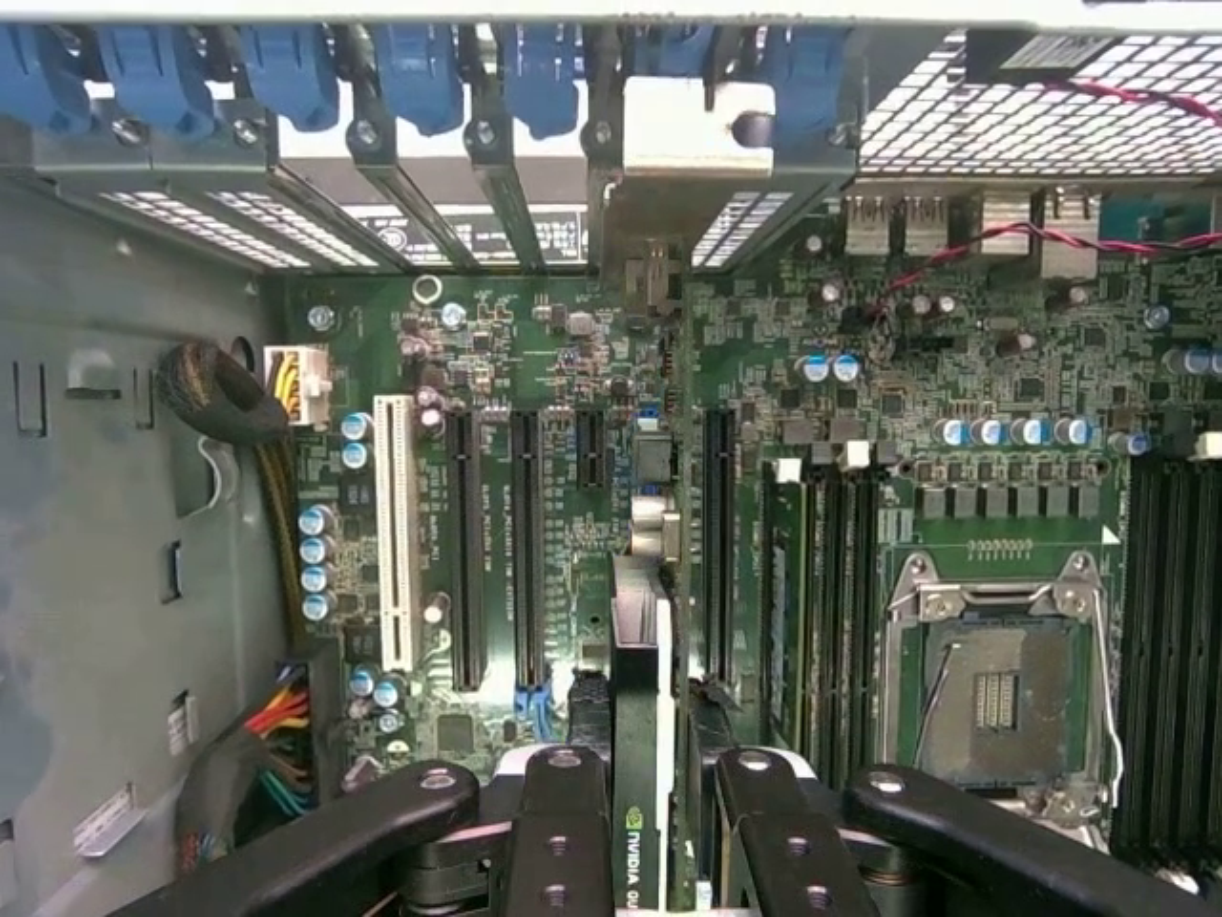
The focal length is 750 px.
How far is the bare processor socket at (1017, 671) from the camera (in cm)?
26.1
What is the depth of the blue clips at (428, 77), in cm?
12.2
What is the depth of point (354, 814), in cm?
9.1
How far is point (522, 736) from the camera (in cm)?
25.1
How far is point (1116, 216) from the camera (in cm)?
23.1
